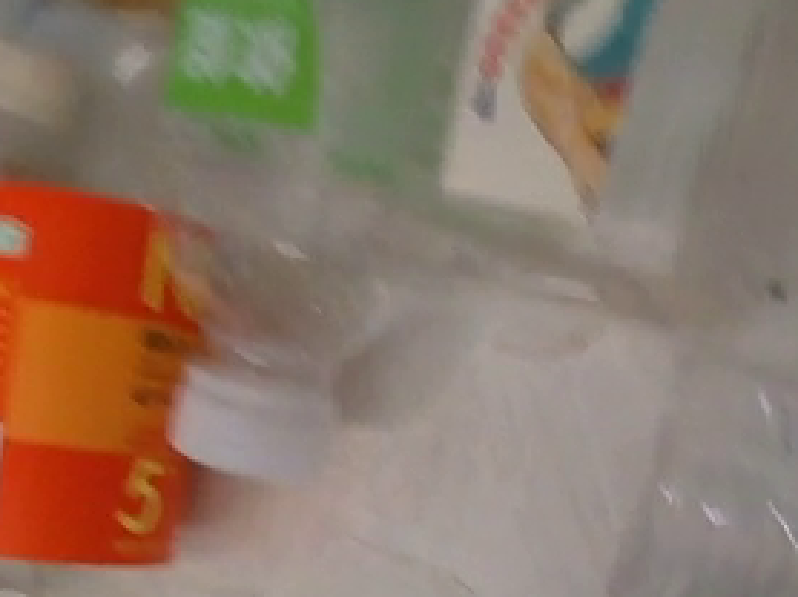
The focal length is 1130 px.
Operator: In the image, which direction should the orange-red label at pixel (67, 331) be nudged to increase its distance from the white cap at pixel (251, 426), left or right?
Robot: left
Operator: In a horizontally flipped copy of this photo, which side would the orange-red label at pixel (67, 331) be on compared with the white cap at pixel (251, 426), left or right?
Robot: right
